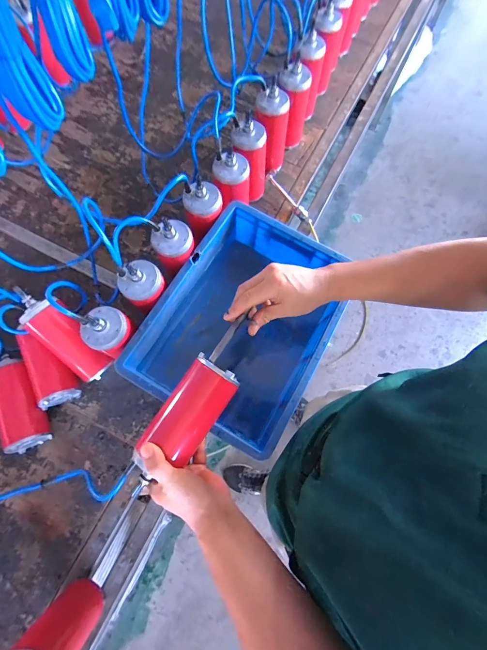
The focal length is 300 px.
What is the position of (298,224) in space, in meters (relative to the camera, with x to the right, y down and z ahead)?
(0.137, -0.251, 0.747)

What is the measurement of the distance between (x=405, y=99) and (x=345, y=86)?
1317 millimetres

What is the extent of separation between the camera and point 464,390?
0.797 feet

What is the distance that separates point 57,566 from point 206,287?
596 mm

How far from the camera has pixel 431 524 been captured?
0.20m

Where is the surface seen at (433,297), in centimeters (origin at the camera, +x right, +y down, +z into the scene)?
(26.2, -3.8, 41.0)

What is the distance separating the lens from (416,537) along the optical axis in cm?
20.3

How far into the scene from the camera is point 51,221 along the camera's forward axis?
0.76 metres

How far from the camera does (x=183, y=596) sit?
3.819ft

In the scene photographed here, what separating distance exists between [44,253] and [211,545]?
723mm

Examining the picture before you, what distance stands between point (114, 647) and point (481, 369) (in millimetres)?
1575

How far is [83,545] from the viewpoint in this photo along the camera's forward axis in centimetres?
54.7

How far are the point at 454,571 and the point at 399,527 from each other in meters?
0.05

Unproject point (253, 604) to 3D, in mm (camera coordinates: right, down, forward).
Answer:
(11, 301, 322)

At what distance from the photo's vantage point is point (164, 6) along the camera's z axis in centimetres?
50.4

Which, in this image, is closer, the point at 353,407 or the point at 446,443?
the point at 446,443

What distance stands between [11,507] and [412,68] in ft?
9.43

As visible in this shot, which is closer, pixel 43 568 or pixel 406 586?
pixel 406 586

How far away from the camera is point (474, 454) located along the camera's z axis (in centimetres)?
19.8

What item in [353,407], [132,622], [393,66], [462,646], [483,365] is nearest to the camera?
[462,646]

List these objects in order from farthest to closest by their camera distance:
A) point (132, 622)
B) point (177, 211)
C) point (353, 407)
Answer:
point (132, 622), point (177, 211), point (353, 407)

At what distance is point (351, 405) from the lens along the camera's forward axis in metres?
0.42

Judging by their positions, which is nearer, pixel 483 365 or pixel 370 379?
pixel 483 365
